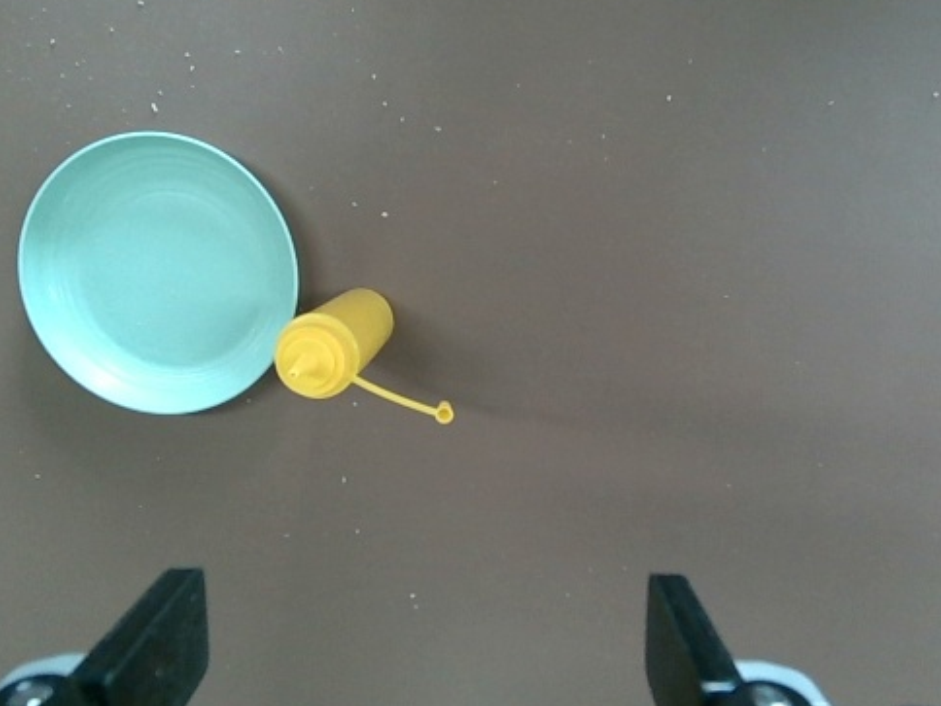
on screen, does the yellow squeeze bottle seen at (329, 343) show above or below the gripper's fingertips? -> The yellow squeeze bottle seen at (329, 343) appears above the gripper's fingertips in the 2D image.
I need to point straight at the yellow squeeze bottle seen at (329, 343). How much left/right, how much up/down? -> Lining up the fingers on the yellow squeeze bottle seen at (329, 343) means moving them 2.7 inches left and 0.7 inches up.
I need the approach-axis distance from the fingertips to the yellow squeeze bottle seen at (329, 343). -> Along where the gripper points, the separation between its tips and the yellow squeeze bottle seen at (329, 343) is 9.6 inches.
